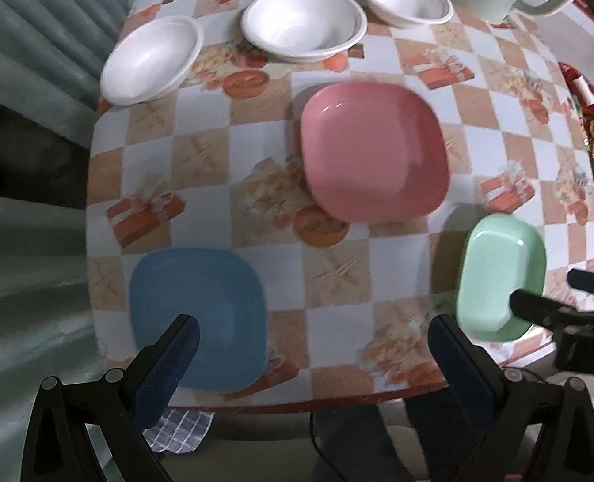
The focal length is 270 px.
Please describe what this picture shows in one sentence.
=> The picture shows a table covered with a checked, patterned cloth, on which several coloured plates and white bowls are arranged, with black gripper fingers visible at the lower edge.
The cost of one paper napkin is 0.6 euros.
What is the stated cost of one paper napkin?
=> The stated cost of one paper napkin is 0.6 euros.
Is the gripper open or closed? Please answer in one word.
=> Open
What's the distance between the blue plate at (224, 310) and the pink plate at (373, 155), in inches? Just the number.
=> 7
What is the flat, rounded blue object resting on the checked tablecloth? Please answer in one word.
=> Plate
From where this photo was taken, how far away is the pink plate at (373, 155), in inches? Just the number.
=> 9
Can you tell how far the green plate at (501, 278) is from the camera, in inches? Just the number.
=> 9
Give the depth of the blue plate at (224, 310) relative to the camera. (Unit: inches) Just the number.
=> 9
